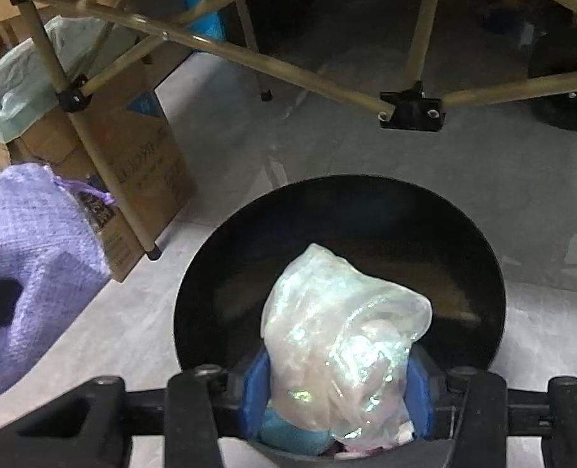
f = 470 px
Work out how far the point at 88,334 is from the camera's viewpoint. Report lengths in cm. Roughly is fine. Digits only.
67
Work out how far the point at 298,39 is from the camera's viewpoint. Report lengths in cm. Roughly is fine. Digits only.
113
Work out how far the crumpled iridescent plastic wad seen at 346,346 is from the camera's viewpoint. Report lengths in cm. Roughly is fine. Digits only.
12
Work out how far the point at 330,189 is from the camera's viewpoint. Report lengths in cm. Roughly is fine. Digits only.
37
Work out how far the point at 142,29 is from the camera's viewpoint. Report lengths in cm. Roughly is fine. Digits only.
37
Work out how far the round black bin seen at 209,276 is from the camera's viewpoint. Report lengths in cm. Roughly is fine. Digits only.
35
